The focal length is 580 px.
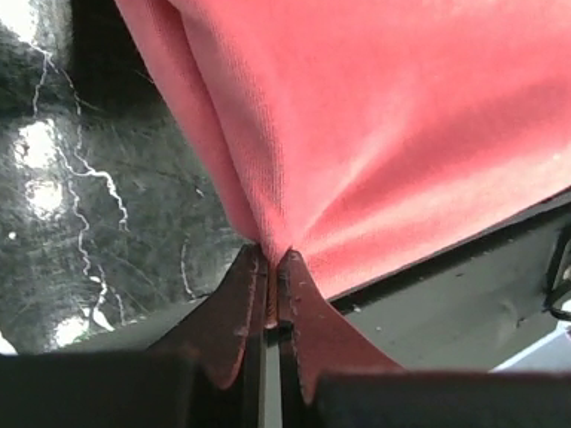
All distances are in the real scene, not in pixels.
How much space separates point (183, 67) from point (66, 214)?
0.09m

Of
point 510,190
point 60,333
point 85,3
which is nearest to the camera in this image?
point 85,3

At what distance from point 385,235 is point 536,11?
0.10 m

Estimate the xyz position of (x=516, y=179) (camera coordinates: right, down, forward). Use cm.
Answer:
(7.7, -1.2, 19.3)

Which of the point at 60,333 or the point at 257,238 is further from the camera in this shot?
the point at 60,333

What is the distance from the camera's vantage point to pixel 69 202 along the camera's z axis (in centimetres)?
19.6

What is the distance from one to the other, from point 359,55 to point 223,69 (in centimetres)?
5.4

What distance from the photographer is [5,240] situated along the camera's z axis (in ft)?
0.62

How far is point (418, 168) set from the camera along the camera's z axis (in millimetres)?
175

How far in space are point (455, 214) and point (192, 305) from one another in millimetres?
120

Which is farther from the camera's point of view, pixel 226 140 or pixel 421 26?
pixel 421 26

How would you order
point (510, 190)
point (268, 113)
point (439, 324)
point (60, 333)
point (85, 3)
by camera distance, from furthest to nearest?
point (439, 324), point (60, 333), point (510, 190), point (85, 3), point (268, 113)

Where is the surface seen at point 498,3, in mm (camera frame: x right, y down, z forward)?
(71, -70, 190)

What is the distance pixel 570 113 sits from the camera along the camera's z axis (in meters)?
0.20

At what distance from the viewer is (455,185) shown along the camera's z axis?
0.18 meters

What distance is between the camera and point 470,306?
39.1cm

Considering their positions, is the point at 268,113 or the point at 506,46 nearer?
the point at 268,113

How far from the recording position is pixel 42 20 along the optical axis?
0.543 ft

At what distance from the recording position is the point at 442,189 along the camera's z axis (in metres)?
0.18

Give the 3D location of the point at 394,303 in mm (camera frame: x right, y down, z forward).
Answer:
(63, 51, 336)

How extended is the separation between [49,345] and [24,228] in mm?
51

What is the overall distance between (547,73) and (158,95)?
13.5 cm

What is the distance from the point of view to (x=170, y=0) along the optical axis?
0.14m
